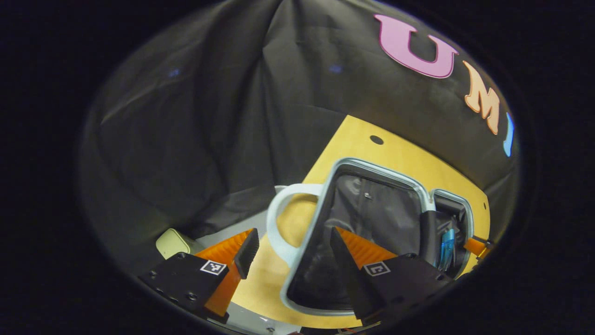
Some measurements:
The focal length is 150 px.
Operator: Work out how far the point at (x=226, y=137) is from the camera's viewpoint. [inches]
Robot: It's about 20.1 in away.
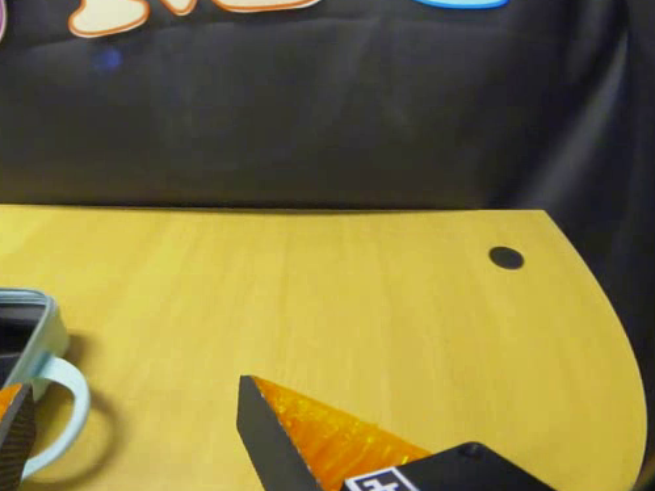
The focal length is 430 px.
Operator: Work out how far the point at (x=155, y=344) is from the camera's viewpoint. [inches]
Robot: It's about 16.6 in away.
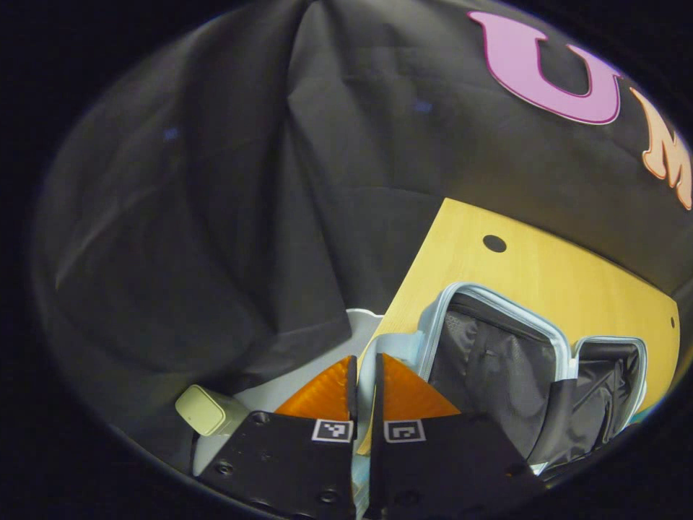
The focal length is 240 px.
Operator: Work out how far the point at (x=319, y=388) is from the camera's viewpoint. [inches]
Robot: It's about 3.9 in away.
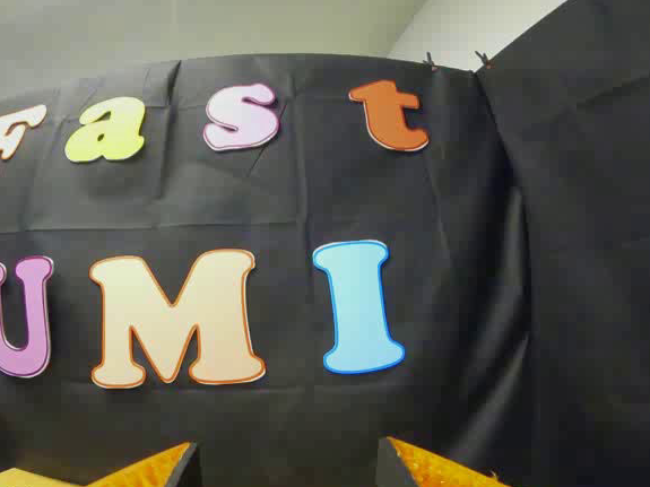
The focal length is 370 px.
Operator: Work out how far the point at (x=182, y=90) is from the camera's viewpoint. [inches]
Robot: It's about 35.8 in away.
